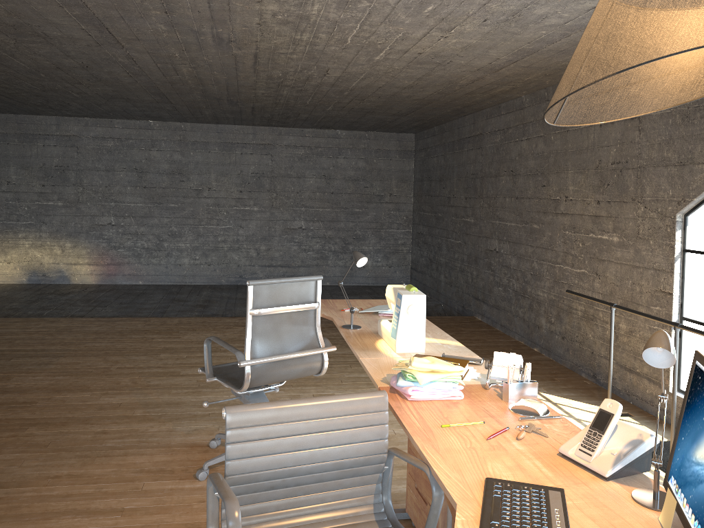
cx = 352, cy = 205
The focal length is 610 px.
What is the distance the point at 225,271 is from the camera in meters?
9.85

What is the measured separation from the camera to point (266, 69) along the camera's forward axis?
533cm

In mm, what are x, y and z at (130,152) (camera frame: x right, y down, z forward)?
(-3486, -821, 9571)

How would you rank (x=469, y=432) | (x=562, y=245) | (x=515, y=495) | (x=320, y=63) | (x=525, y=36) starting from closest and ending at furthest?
(x=515, y=495) < (x=469, y=432) < (x=525, y=36) < (x=320, y=63) < (x=562, y=245)

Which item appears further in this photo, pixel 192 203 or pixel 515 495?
pixel 192 203

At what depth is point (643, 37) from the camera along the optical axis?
1005 millimetres

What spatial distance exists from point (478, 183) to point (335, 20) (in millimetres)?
4097

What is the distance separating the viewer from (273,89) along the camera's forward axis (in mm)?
6303

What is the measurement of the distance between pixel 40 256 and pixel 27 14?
6.52m

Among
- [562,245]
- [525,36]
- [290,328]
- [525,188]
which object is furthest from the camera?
[525,188]

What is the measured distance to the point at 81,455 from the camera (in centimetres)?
325

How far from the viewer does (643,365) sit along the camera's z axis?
14.0 feet

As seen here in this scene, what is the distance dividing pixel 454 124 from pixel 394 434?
17.8 feet

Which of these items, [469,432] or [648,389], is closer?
[469,432]

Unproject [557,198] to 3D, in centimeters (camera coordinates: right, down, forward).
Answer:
(186, -6, 551)

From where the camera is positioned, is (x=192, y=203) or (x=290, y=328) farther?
(x=192, y=203)

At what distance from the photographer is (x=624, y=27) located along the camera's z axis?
1030 mm

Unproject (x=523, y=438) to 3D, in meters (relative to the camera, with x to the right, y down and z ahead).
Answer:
(0.51, 0.69, 1.79)

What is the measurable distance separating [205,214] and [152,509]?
7.31m

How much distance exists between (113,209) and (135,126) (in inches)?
53.3

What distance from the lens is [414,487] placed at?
8.45 feet

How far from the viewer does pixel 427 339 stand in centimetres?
301

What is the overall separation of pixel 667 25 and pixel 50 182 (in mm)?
9865
